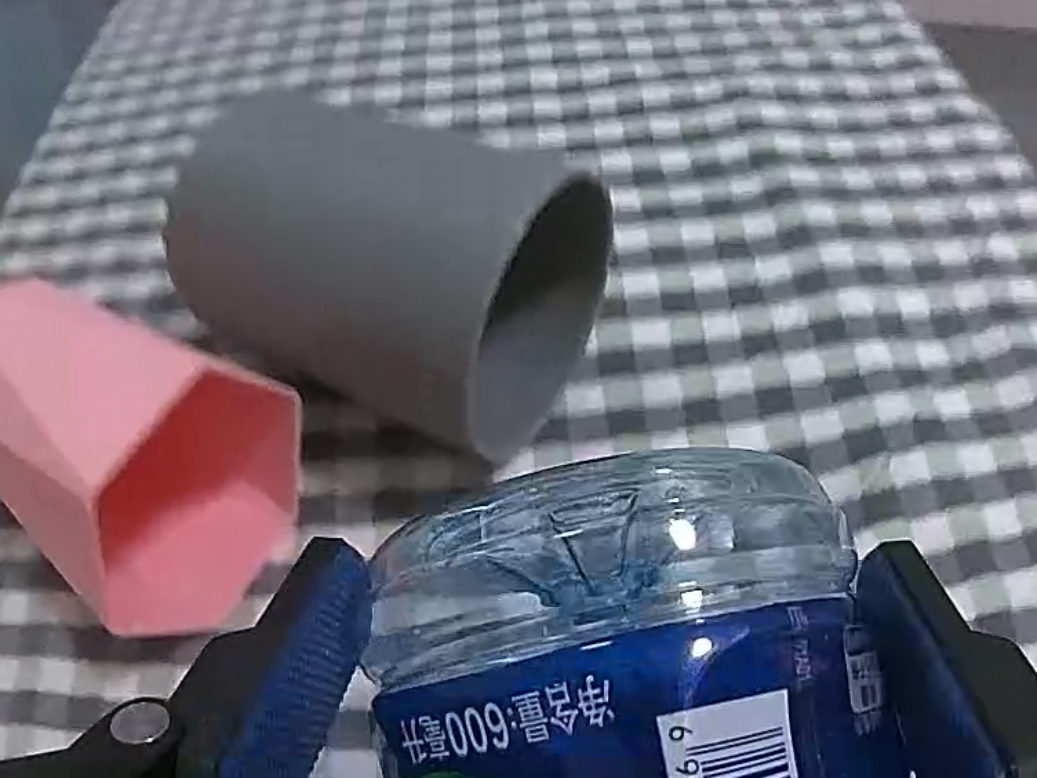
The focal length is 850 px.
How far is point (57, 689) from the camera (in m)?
0.166
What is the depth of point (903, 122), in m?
0.302
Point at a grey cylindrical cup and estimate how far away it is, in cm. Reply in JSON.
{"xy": [407, 269], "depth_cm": 17.0}
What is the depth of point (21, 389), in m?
0.154
